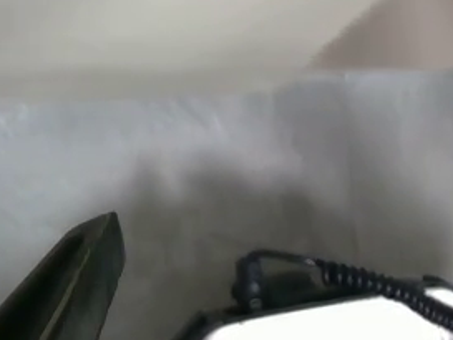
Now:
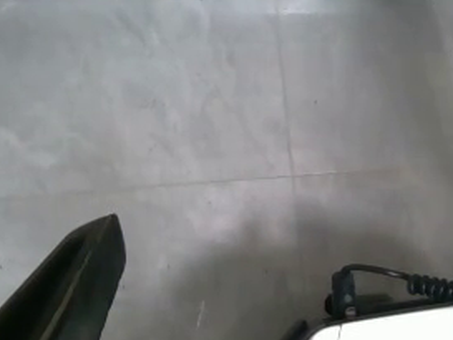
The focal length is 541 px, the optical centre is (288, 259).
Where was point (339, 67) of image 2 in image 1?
[410, 149]
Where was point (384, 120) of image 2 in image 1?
[452, 203]
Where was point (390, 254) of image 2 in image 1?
out of view
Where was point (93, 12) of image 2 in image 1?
[150, 99]
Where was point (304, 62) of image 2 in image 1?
[375, 145]
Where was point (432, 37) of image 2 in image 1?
out of view
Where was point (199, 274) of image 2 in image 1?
out of view
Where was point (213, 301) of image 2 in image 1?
out of view
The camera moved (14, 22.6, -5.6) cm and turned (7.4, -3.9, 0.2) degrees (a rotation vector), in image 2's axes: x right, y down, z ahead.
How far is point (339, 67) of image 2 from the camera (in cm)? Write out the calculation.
Match in image 1: (410, 149)
Lens distortion: small
Without the rotation = (410, 149) rotated by (-7.4, 3.9, -0.2) degrees = (447, 219)
Parallax in y = 219 - 67 = 152 px
Pixels from centre = 219 - 259 = -40 px
Depth = (focal length * move down - pixels from centre * move ahead) / parallax = (541 * 22.6 - (-40) * (-5.6)) / 152 = (12226.6 - 224) / 152 = 12002.6 / 152 = 79.0 cm
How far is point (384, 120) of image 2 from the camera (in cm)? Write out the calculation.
Match in image 1: (452, 203)
Lens distortion: small
Without the rotation = (452, 203) rotated by (-7.4, 3.9, -0.2) degrees = (492, 272)
Parallax in y = 272 - 120 = 152 px
Pixels from centre = 272 - 259 = 13 px
Depth = (focal length * move down - pixels from centre * move ahead) / parallax = (541 * 22.6 - 13 * (-5.6)) / 152 = (12226.6 - (-72.8)) / 152 = 12299.4 / 152 = 80.9 cm
